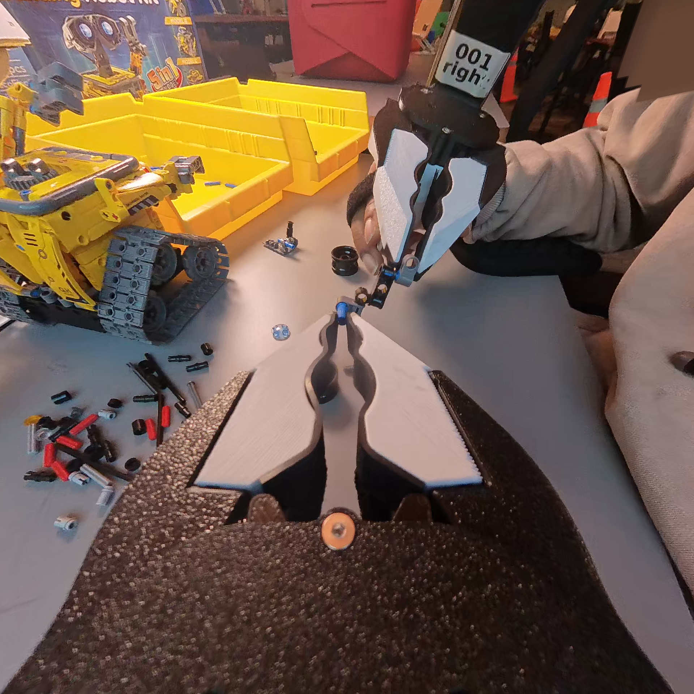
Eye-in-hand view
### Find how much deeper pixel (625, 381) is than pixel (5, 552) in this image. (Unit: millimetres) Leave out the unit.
44

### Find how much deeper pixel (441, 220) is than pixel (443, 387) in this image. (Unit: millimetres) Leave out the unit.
66

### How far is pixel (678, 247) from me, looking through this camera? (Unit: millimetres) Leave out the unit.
200

